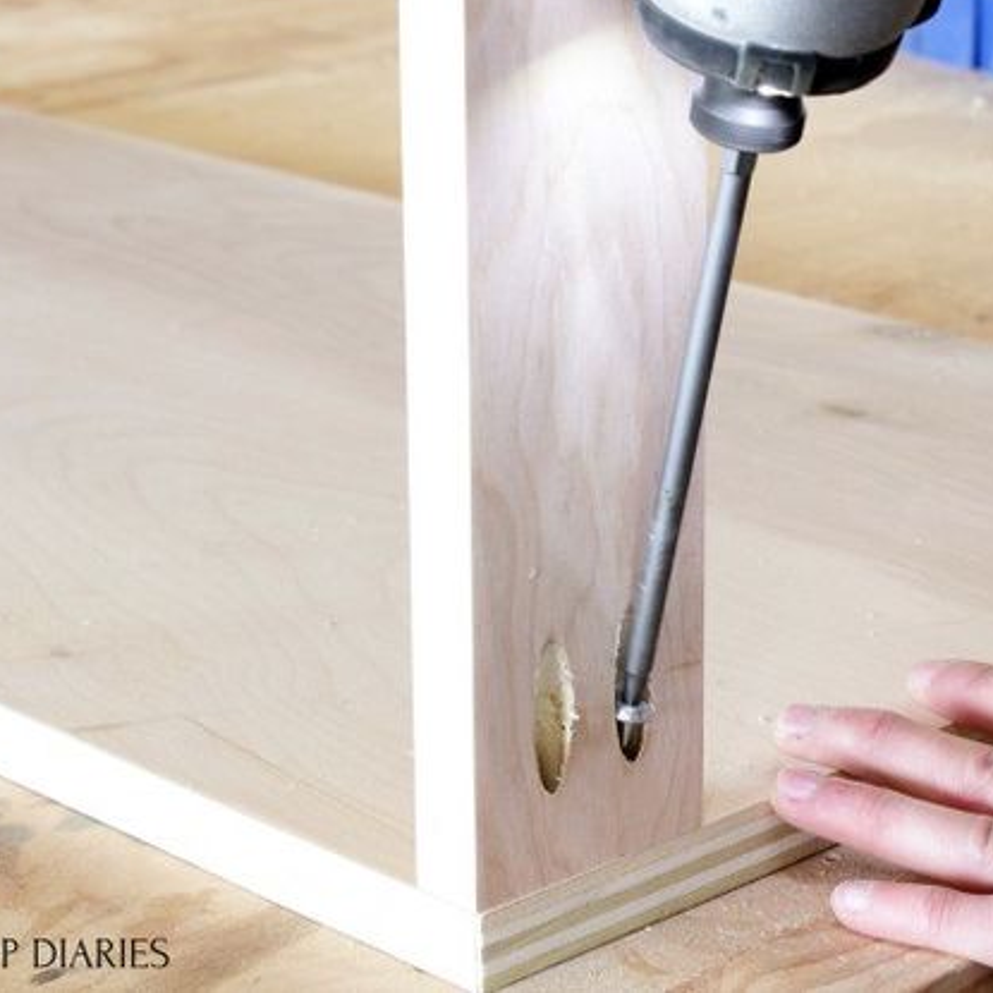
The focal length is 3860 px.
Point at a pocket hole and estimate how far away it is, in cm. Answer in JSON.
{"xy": [553, 716], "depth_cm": 85.3}
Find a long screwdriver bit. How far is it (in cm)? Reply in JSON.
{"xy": [680, 448], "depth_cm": 84.2}
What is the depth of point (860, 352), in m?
1.214
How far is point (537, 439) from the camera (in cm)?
82.8
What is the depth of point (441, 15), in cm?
79.4
